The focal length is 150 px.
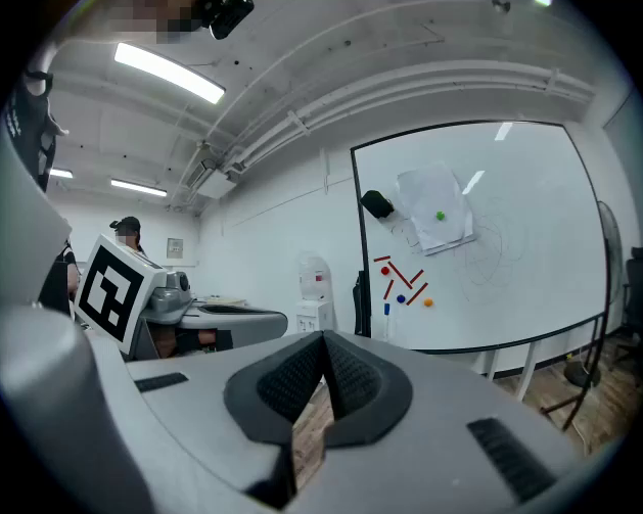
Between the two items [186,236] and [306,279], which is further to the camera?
[186,236]

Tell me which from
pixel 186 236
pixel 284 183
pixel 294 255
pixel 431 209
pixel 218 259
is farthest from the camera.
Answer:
pixel 186 236

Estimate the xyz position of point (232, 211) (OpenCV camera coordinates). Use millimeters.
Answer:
(-1865, -959, 2910)

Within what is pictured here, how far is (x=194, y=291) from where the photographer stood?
149.66 inches

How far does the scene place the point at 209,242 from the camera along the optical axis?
348.1cm

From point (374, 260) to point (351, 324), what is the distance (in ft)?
3.82

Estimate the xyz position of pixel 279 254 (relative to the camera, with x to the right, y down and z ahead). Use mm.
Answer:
(-579, -28, 2089)

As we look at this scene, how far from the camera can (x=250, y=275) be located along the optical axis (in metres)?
2.42

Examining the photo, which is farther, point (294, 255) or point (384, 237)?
point (294, 255)

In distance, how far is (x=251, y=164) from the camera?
201.3cm

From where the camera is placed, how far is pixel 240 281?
2.58 metres

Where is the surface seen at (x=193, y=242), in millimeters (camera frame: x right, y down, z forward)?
(-3662, -399, 3692)

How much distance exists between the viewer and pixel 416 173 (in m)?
0.49

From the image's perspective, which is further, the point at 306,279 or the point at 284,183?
the point at 284,183

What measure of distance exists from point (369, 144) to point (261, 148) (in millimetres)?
1925

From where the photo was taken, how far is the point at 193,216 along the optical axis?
369.9 centimetres

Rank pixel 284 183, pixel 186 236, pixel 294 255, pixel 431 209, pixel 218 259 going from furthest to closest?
pixel 186 236
pixel 218 259
pixel 284 183
pixel 294 255
pixel 431 209

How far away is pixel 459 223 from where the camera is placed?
414 millimetres

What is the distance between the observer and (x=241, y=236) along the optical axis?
8.689ft

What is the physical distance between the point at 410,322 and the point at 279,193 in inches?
89.55

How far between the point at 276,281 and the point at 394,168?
6.370ft

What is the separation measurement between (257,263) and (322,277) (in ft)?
4.22

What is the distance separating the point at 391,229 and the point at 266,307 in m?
2.15
